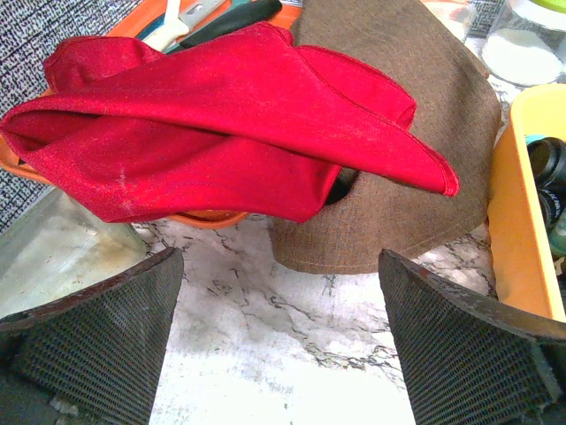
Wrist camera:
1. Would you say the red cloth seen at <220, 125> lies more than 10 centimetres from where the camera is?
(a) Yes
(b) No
a
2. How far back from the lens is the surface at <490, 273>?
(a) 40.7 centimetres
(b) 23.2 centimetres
b
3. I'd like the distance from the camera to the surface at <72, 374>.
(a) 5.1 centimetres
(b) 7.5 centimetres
b
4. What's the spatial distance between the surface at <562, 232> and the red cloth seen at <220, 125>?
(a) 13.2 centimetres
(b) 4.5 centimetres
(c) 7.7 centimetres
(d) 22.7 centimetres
d
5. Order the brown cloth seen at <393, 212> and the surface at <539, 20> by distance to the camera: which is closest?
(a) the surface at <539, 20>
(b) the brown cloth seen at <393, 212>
b
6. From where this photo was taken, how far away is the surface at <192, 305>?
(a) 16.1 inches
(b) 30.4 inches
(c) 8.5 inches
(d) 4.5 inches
c
